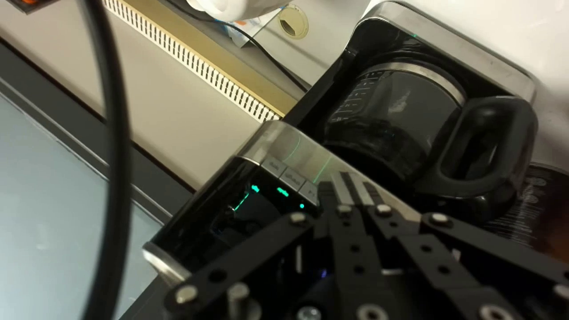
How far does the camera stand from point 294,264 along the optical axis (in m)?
0.122

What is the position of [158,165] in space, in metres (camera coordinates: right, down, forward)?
(-0.231, 0.008, 0.593)

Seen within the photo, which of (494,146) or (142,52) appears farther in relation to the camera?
(142,52)

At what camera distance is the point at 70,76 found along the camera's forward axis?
0.615m

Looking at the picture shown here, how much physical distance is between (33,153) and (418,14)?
69.1 cm

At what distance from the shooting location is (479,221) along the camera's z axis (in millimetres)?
248

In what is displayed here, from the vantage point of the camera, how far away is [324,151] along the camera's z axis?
0.802ft

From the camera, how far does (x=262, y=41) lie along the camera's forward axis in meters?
0.710

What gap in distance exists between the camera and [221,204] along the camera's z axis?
219 millimetres

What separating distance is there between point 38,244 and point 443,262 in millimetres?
744

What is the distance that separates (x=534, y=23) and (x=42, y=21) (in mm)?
820

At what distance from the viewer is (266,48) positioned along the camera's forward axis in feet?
2.350

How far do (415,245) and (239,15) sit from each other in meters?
0.379

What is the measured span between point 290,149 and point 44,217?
611 millimetres

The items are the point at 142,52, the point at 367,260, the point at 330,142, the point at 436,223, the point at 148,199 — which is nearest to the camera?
the point at 367,260

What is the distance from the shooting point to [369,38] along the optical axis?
1.196 feet

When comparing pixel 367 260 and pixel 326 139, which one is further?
pixel 326 139

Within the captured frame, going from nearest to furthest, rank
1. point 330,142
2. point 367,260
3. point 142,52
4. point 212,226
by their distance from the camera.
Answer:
point 367,260 → point 212,226 → point 330,142 → point 142,52

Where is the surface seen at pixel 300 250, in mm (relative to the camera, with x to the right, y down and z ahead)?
(5, 33, 118)

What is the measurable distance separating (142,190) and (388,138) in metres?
0.435

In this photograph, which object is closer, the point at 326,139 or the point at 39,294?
the point at 326,139

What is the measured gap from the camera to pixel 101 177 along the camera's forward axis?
59.2cm

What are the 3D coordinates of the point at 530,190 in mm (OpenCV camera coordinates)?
(284, 34, 377)
